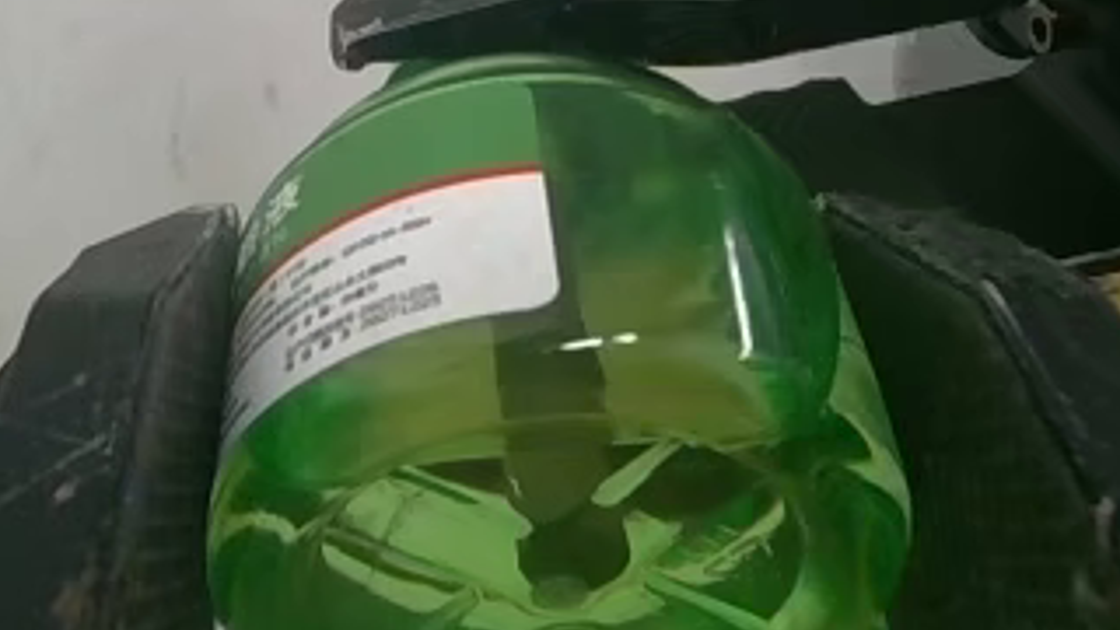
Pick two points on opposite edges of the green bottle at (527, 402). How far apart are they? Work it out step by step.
Real span ≈ 3.6 cm
Edges: (229, 402), (873, 402)
Apparent span = 873 - 229 = 644 px
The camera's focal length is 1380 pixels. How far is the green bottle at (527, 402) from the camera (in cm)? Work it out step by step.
Distance from the camera = focal length · real span / apparent span = 1380 · 3.6 / 644 = 7.7 cm
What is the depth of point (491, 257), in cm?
7.5
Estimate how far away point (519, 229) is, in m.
0.077
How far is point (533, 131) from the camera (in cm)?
8.4
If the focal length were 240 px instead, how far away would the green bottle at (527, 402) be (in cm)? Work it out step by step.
Distance from the camera = focal length · real span / apparent span = 240 · 3.6 / 644 = 1.3 cm
